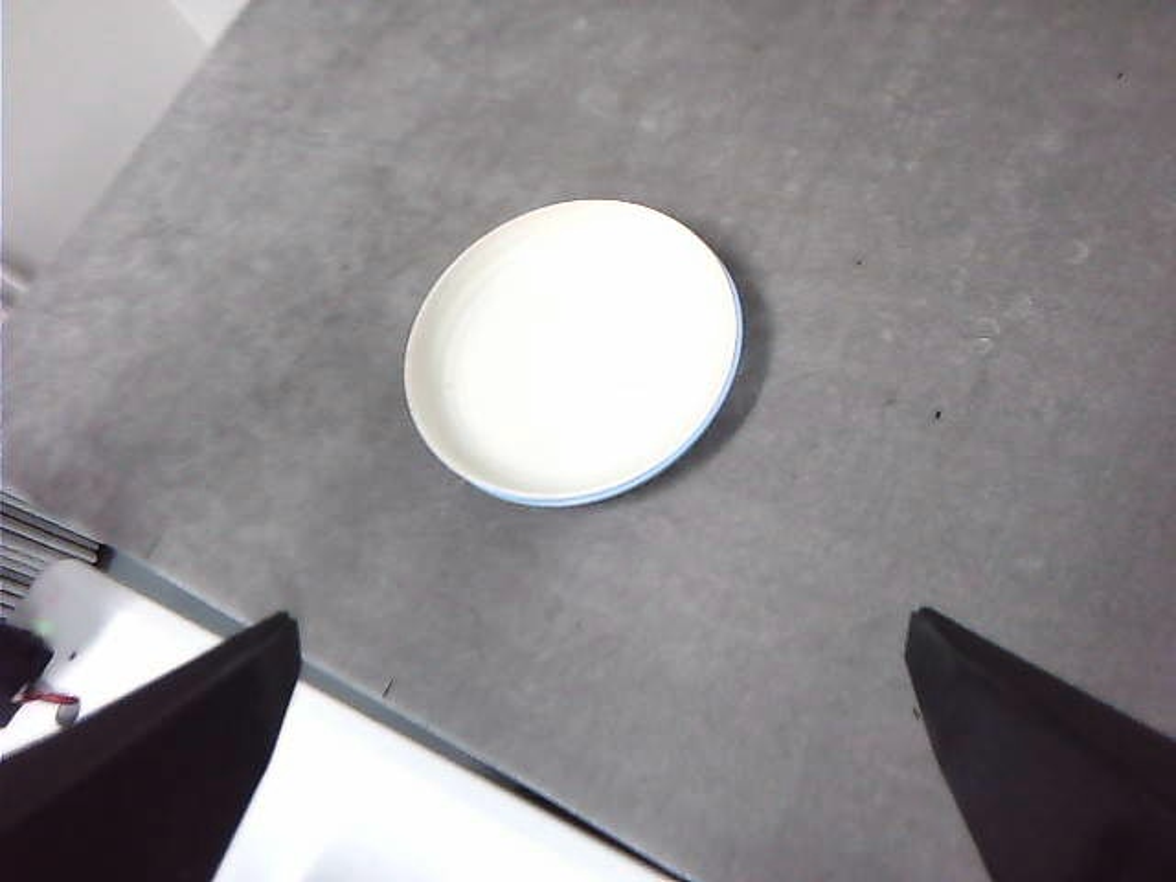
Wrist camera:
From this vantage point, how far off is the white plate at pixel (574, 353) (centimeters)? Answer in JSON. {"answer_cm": 50.4}
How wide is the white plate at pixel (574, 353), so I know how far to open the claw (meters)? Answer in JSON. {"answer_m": 0.196}
